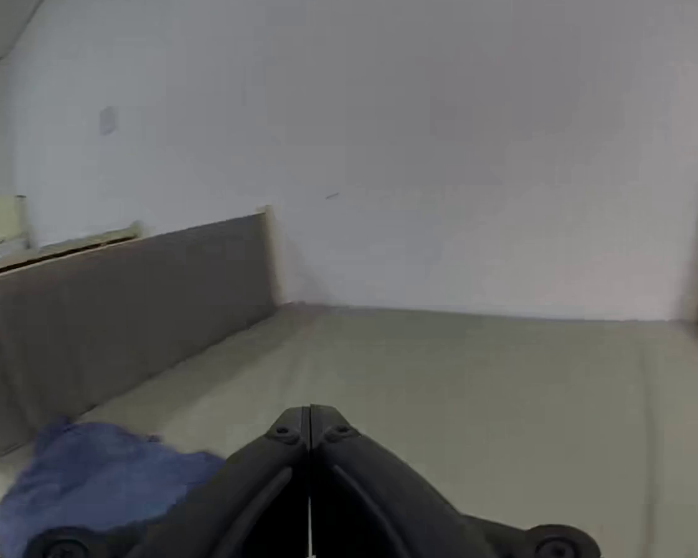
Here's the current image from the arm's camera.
Q: Give the depth of the spot at pixel <122, 17> relative to the camera.
A) 136 centimetres
B) 356 centimetres
C) 220 centimetres
A: A) 136 centimetres
Q: What's the camera depth reading for the spot at pixel <344, 40>?
A) 34 centimetres
B) 49 centimetres
C) 70 centimetres
D) 101 centimetres
A: D) 101 centimetres
Q: Find the distance between the spot at pixel <299, 253> and the camera.
A) 61 centimetres
B) 597 centimetres
C) 279 centimetres
D) 130 centimetres
A: D) 130 centimetres
Q: Not the pixel distance, the real one: how far is the spot at pixel <344, 40> from the spot at pixel <0, 302>?
A) 122 centimetres
B) 338 centimetres
C) 563 centimetres
D) 204 centimetres
A: A) 122 centimetres
Q: how far is the spot at pixel <122, 17> from the spot at pixel <246, 197> in real life
A) 210 centimetres
B) 147 centimetres
A: B) 147 centimetres
